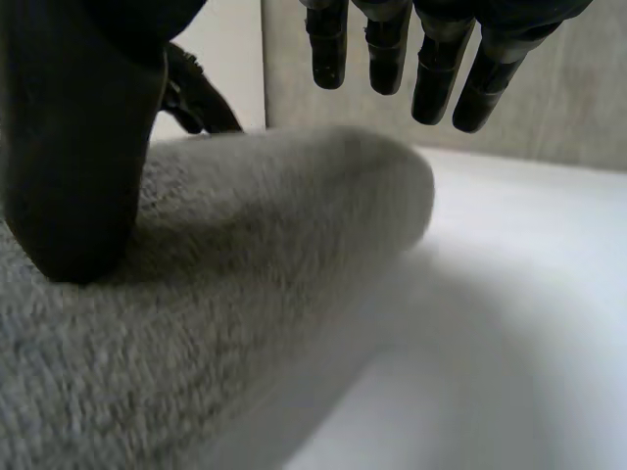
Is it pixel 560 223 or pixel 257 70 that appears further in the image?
pixel 257 70

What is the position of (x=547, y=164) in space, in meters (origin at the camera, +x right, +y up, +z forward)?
(0.326, 0.093, 0.526)

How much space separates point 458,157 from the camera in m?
0.586

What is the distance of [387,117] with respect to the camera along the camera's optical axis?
2.250 feet

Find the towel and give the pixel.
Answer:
(245, 293)

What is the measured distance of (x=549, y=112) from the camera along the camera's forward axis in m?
0.512

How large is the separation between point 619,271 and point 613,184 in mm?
198

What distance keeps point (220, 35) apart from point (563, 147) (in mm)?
637

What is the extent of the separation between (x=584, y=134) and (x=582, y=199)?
125 mm

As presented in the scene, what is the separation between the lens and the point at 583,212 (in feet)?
1.295

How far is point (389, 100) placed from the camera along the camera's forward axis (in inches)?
26.53

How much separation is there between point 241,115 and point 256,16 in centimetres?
20.6

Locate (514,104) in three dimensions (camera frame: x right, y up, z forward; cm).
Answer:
(28.8, 18.0, 53.9)

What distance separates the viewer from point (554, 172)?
498 millimetres

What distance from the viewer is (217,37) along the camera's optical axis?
0.757 m

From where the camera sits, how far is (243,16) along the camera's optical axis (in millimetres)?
785

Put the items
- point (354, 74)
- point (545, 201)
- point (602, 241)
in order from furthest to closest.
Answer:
point (354, 74) > point (545, 201) > point (602, 241)

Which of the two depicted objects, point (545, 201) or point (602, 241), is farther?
point (545, 201)
